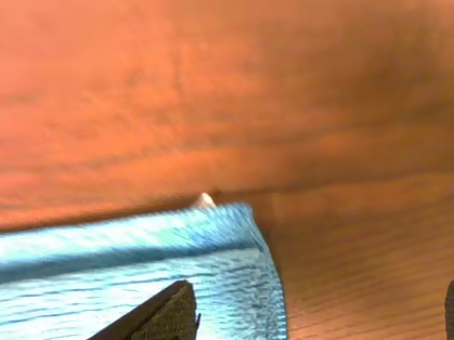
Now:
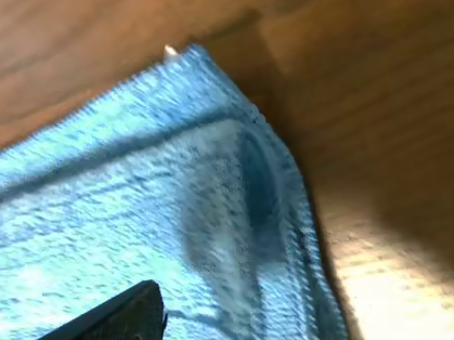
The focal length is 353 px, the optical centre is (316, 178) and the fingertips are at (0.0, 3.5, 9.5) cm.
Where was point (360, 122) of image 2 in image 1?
[323, 267]
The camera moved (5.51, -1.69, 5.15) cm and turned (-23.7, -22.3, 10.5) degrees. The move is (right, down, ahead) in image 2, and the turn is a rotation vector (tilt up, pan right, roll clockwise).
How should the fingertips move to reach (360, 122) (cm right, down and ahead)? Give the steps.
In image 1: (323, 267)
Lens distortion: small
Corrected for the turn = (323, 267) rotated by (23.7, 22.3, -10.5) degrees = (473, 102)
Parallax in x = 473 - 360 = 113 px
Pixels from centre = 473 - 316 = 157 px
Depth = (focal length · move right - pixels from centre · move ahead) / parallax = (353 · 5.51 - 157 · 5.15) / 113 = (1945.03 - 808.55) / 113 = 1136.48 / 113 = 10.1 cm
Right of the camera = (x - centre x) · depth / focal length = (360 - 316) · 10.1 / 353 = 1.3 cm
Down from the camera = (y - centre y) · depth / focal length = (122 - 178) · 10.1 / 353 = -1.6 cm
From the fingertips = (right, down, depth) - fingertips = (1.3, -1.6, 10.1) - (0.0, 3.5, 9.5) = (1.3, -5.1, 0.6) cm
Would the fingertips close on that exact spot? no
